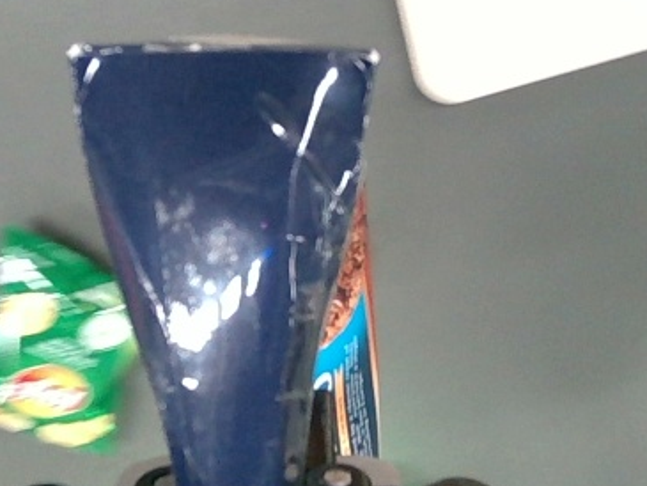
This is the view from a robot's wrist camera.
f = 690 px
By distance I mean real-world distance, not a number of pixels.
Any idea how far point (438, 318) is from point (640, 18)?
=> ~26.6 cm
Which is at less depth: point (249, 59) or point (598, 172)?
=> point (249, 59)
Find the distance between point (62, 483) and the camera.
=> ~59.6 cm
